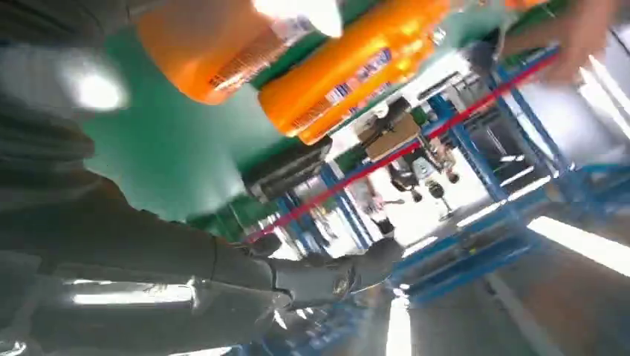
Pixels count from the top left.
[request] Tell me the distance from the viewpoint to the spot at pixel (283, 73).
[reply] Roughly 46 centimetres from the viewpoint.
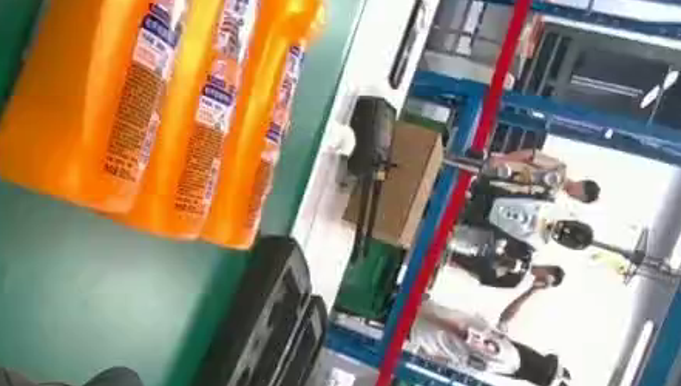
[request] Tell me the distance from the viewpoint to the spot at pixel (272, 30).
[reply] Roughly 55 centimetres from the viewpoint.
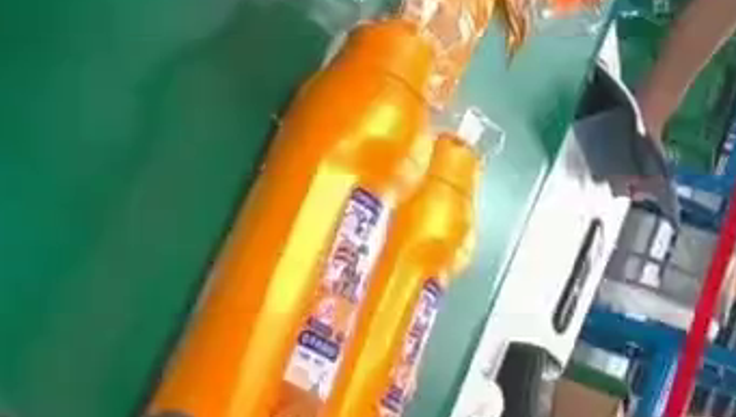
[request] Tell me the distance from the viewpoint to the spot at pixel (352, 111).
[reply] Roughly 45 centimetres from the viewpoint.
